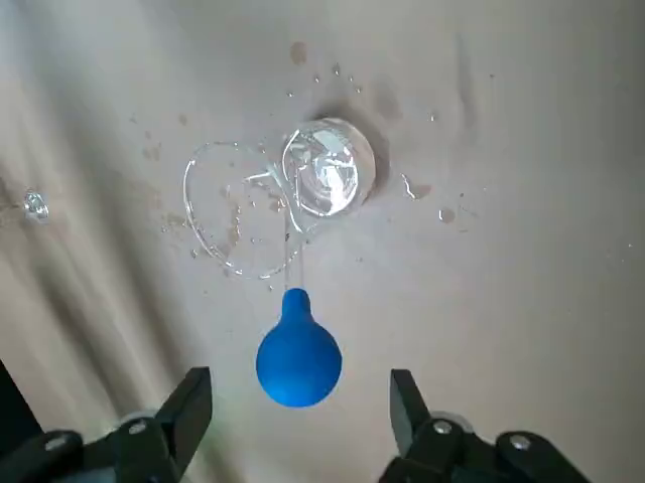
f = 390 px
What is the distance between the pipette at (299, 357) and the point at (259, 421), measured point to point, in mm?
474 millimetres.
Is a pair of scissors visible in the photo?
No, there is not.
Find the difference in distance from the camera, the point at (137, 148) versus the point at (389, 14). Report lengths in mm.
197 millimetres.
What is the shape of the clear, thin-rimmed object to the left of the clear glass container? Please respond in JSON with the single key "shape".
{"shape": "circular"}
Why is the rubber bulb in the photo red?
The rubber bulb is in fact blue, not red.
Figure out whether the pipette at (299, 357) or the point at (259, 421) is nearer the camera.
The pipette at (299, 357).
